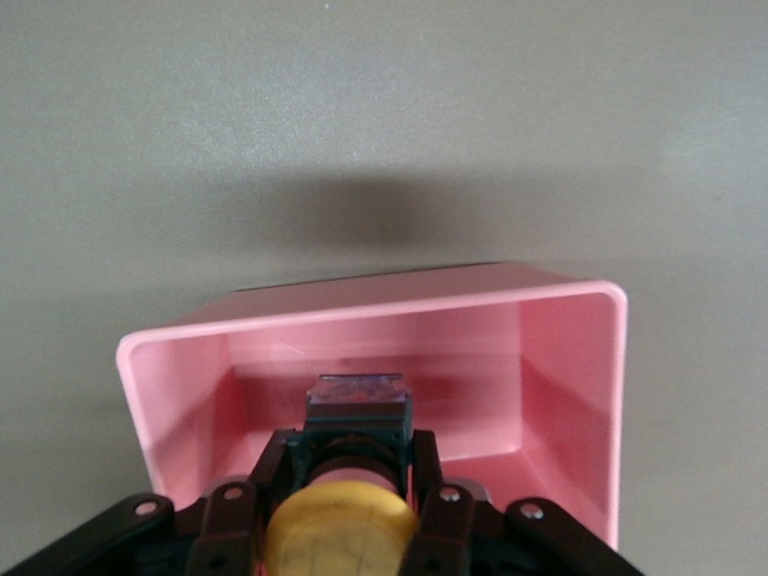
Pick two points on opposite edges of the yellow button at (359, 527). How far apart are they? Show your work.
Physical span ≈ 3.4 cm
Edge pixels: (268, 527), (417, 527)
Span in the image = 417 - 268 = 149 px
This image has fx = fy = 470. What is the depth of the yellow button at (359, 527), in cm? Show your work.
Depth = focal length · physical span / span in the image = 470 · 3.4 / 149 = 10.7 cm
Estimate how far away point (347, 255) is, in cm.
19.6
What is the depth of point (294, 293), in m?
0.17
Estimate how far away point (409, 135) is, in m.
0.19
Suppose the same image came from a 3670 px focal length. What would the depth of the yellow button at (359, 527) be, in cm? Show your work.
Depth = focal length · physical span / span in the image = 3670 · 3.4 / 149 = 83.7 cm
